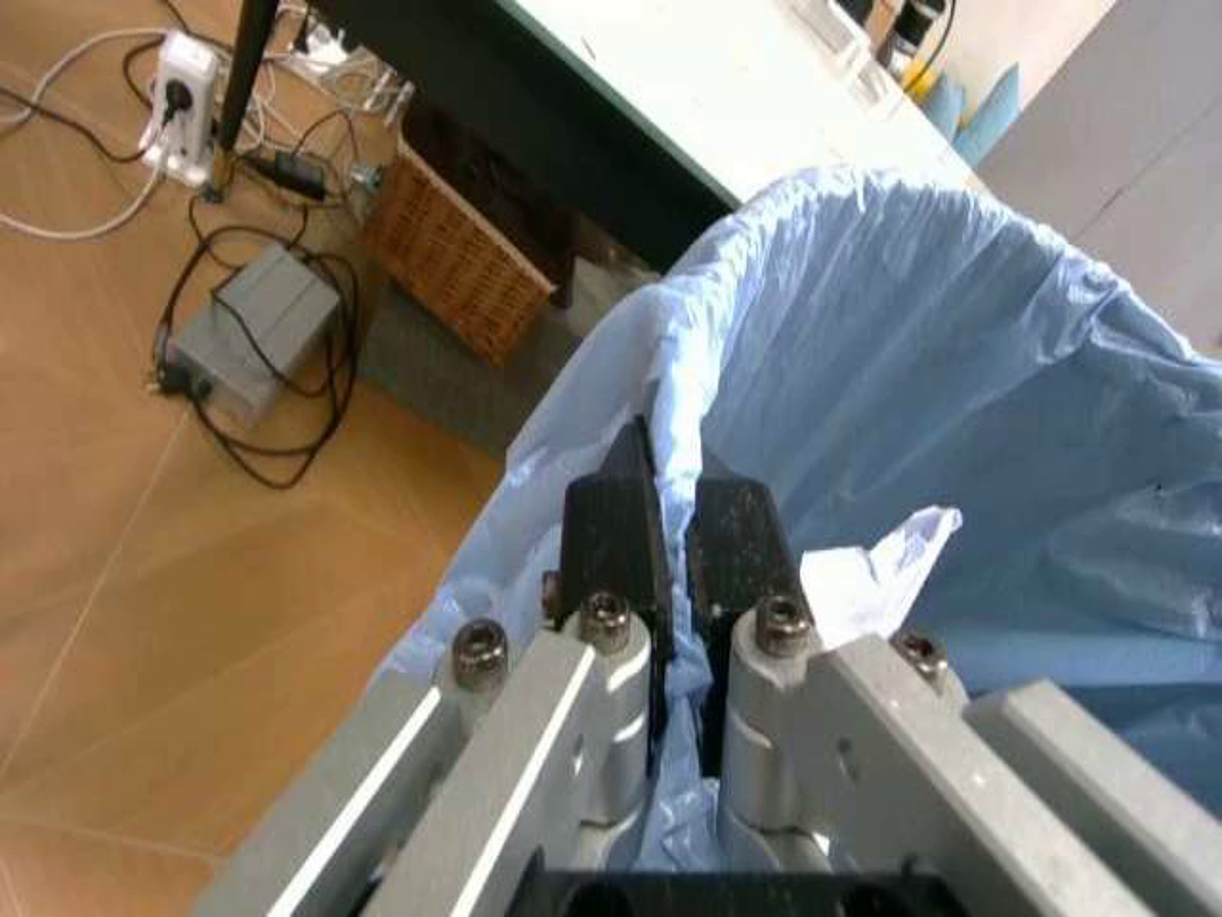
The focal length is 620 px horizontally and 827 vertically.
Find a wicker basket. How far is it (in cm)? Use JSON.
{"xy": [434, 243], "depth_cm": 100.3}
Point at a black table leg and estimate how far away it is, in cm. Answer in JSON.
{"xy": [239, 81], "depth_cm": 93.3}
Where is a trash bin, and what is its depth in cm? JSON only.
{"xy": [884, 344], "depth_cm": 20.4}
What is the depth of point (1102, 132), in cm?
156.1
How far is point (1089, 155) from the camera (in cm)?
157.3
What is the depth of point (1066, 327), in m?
0.193
